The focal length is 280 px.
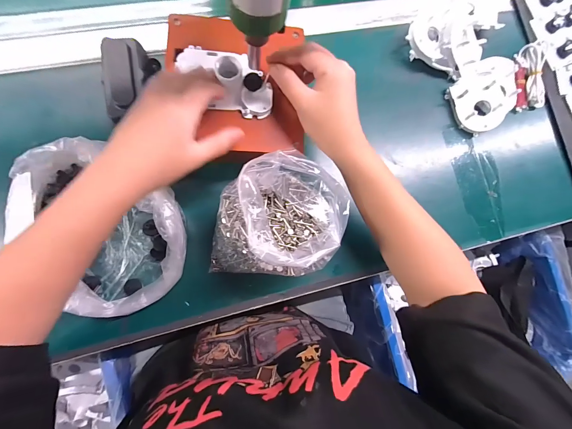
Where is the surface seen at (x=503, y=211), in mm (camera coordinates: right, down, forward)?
(315, -4, 405)

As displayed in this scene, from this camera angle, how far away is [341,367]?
23.4 cm

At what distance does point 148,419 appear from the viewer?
0.20 meters

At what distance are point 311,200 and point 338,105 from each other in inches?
3.67

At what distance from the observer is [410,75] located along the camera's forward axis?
0.42m

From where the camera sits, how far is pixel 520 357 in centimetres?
22.6

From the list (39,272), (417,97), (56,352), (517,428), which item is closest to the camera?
(517,428)

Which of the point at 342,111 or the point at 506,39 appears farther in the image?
the point at 506,39

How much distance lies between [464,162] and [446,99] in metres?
0.10

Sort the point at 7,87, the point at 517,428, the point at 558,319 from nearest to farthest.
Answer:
the point at 517,428 < the point at 7,87 < the point at 558,319

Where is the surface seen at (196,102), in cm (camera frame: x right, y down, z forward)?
(-7.7, -9.7, 24.2)

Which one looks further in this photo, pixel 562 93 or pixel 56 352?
pixel 562 93

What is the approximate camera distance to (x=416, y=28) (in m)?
0.38

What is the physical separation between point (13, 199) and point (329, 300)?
0.49m

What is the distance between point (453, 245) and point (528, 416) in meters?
0.15

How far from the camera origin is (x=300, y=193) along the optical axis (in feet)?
0.94

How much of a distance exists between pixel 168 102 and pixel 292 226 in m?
0.15

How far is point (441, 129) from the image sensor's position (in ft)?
1.36

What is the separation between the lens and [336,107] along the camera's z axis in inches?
10.03

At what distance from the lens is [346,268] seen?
36.5 centimetres

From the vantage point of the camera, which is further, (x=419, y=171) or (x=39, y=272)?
(x=419, y=171)

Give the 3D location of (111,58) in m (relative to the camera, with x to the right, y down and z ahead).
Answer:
(-0.208, -0.186, 0.334)

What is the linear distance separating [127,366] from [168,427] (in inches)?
15.61
